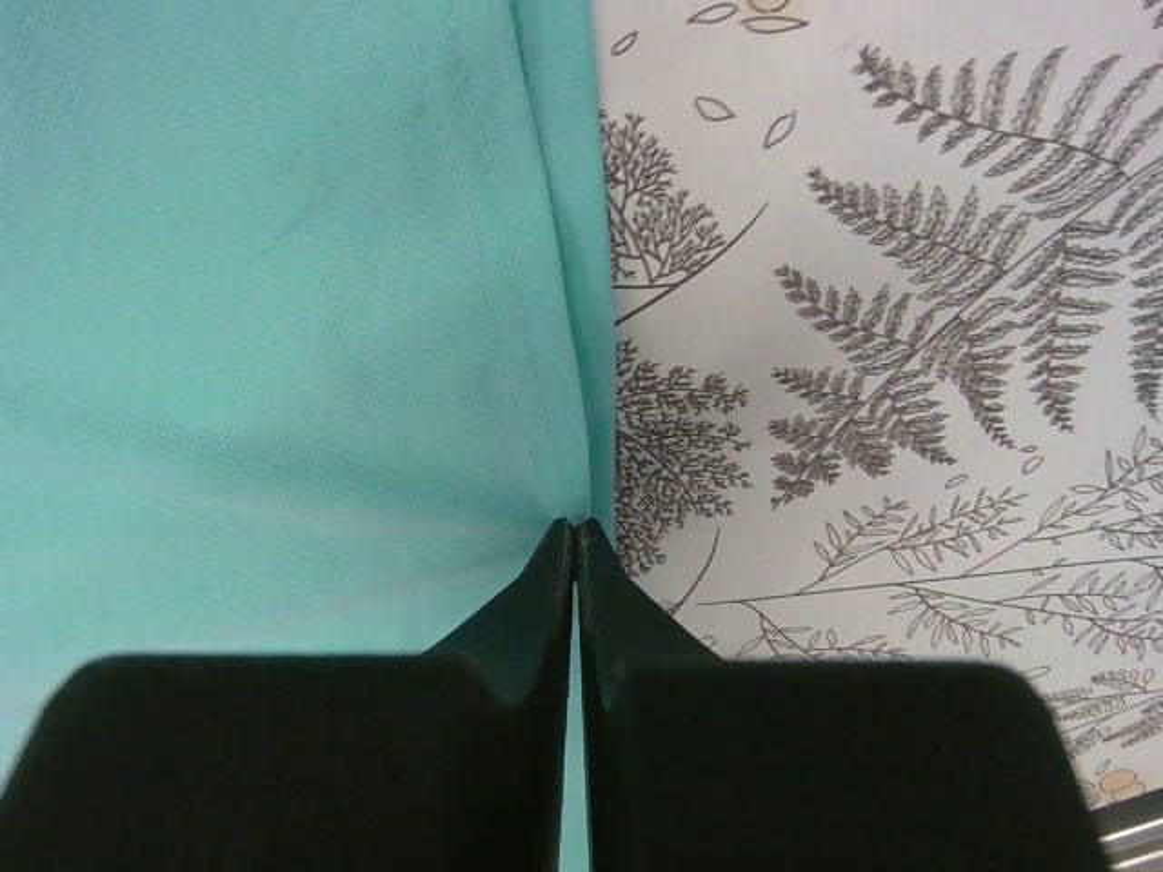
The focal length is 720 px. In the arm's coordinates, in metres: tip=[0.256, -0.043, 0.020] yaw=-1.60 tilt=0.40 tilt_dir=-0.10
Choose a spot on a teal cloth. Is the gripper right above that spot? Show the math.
Teal cloth: at (309, 309)
Spot straight below the gripper: (575, 517)
Offset right in the image ≈ -0.049 m
Offset up in the image ≈ 0.047 m
Image right, in the arm's axes = (cos(yaw), sin(yaw)) = (cos(-1.60), sin(-1.60)) = (-0.029, -1.000)
Image up, in the arm's axes = (-sin(yaw), cos(yaw)) = (1.000, -0.029)
Move = offset right × image right + offset up × image up = -0.049 × (-0.029, -1.000) + 0.047 × (1.000, -0.029) = (0.048, 0.048) m
New position = tip + move = (0.256, -0.043) + (0.048, 0.048) = (0.304, 0.005) m
Distance to move = √(0.048² + 0.048²) = 0.068 m
Lined up (within 0.02 m)? 0.068 ≥ 0.02, so no
